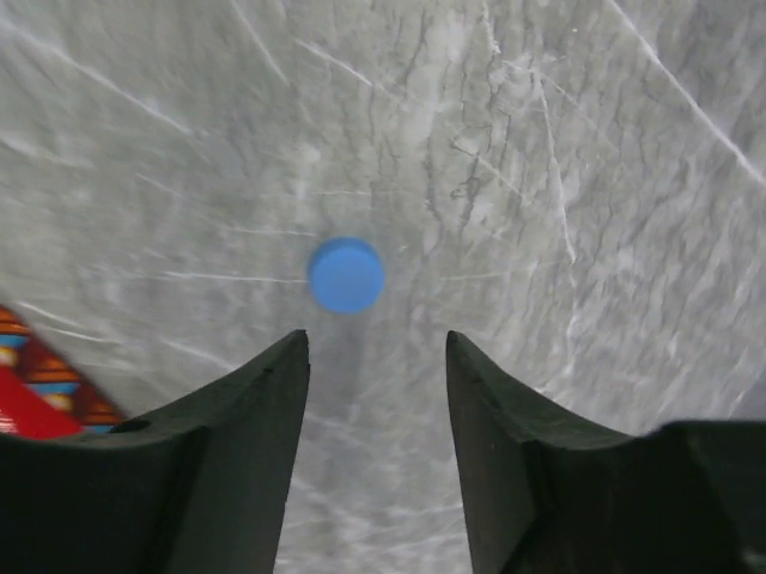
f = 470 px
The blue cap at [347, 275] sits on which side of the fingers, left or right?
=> In the photo, the blue cap at [347, 275] is found to the left of the gripper.
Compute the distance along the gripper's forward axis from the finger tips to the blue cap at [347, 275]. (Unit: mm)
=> The approach depth from the fingertips to the blue cap at [347, 275] is about 51 mm.
